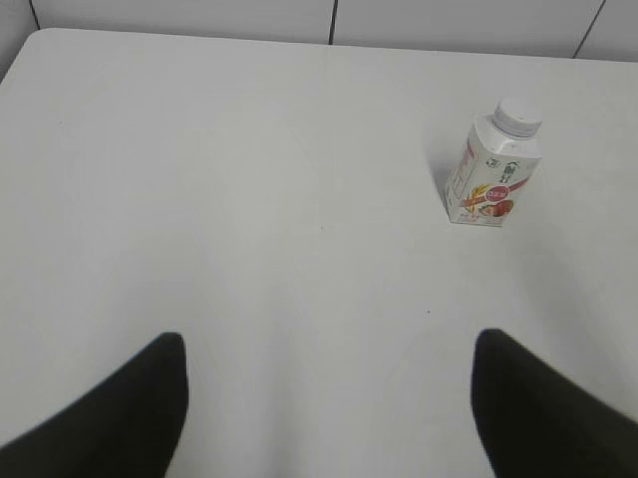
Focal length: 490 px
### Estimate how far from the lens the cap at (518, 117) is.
419 mm

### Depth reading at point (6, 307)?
379 mm

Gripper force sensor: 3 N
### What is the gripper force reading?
The gripper force sensor reads 3 N.

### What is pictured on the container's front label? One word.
Fruit

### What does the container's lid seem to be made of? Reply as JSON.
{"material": "plastic"}

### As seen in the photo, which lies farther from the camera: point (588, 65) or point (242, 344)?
point (588, 65)

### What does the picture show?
A small capped carton-like bottle stands on a plain white surface, with two dark blurry gripper fingers at the bottom of the view.

